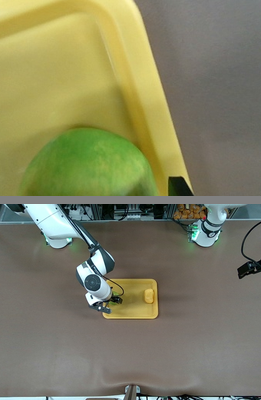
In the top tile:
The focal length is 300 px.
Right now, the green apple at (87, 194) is 2.4 centimeters from the gripper tips.
